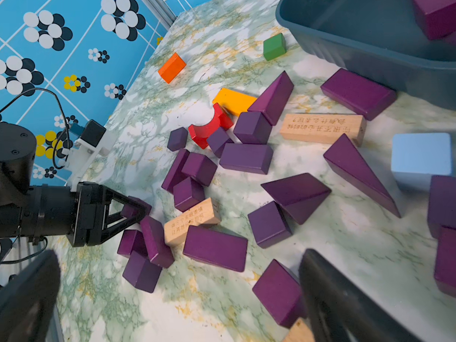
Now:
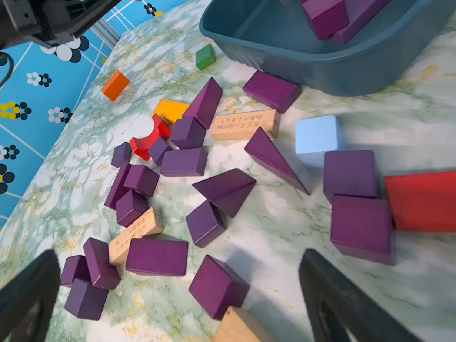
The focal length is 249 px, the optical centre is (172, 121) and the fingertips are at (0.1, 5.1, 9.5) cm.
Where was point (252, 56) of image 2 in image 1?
[336, 51]
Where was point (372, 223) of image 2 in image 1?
out of view
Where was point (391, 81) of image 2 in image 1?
out of view
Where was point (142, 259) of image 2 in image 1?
[199, 246]
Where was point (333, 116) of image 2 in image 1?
[447, 135]
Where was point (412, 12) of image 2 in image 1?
out of view
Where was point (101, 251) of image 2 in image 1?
[156, 229]
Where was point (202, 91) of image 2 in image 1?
[272, 85]
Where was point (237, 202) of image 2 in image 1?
[307, 209]
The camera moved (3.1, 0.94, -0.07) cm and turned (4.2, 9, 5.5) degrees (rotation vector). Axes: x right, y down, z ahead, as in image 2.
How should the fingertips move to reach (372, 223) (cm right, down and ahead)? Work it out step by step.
In image 1: out of view, so can't triangulate
Estimated depth ≈ 14.8 cm
Right of the camera ≈ 11.9 cm
Down from the camera ≈ 5.7 cm
Offset = (right, down, depth) − fingertips = (11.9, 5.7, 14.8) − (0.1, 5.1, 9.5) = (11.8, 0.6, 5.3) cm
Would the fingertips close on that exact spot? no
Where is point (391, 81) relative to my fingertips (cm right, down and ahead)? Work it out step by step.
In image 1: out of view, so can't triangulate
Estimated depth ≈ 19.8 cm
Right of the camera ≈ 17.4 cm
Down from the camera ≈ -3.0 cm
Offset = (right, down, depth) − fingertips = (17.4, -3.0, 19.8) − (0.1, 5.1, 9.5) = (17.3, -8.1, 10.3) cm
Would the fingertips close on that exact spot? no
